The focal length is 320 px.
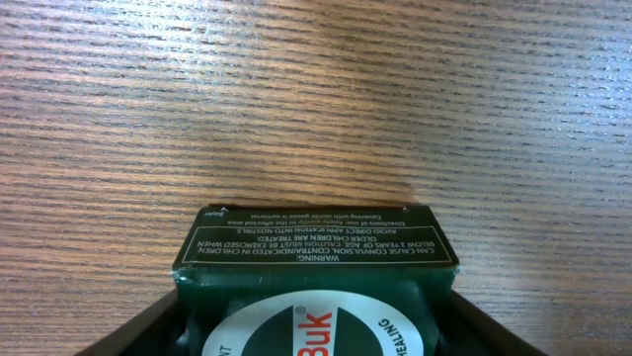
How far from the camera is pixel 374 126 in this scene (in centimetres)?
8.4

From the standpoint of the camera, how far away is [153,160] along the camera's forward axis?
0.09m

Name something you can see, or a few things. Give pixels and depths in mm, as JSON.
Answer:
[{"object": "dark green box", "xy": [315, 287], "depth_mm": 69}]

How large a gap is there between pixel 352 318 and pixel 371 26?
0.07 m

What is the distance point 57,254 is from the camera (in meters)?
0.10

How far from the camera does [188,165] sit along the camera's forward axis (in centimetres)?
8.7

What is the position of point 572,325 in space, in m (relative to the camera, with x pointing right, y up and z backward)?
(0.096, -0.055, -0.119)

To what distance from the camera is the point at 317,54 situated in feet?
0.25

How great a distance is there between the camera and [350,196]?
9.2cm

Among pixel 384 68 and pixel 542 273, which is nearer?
pixel 384 68

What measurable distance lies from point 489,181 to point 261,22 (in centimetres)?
7.5

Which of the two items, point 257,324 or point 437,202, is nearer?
point 257,324

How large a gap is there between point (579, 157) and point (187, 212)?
0.371 feet

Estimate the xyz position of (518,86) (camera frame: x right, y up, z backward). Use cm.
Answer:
(5.2, 2.4, -8.1)

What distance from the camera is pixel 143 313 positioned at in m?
0.07

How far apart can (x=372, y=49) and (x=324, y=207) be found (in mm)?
44

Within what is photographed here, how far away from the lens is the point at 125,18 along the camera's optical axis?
0.07 m
